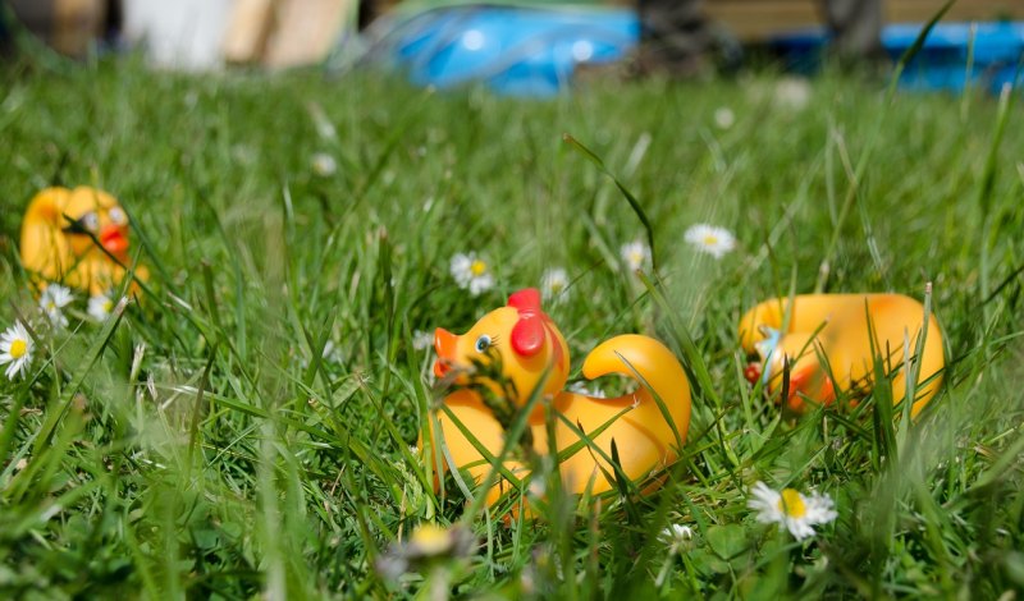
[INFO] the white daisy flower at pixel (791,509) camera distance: 34.8 cm
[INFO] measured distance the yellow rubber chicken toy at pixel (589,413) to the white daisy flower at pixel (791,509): 5.6 cm
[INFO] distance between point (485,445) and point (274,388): 6.6 cm
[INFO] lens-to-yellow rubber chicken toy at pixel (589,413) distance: 37.2 cm
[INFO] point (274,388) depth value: 39.6 cm
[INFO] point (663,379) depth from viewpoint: 36.6 cm
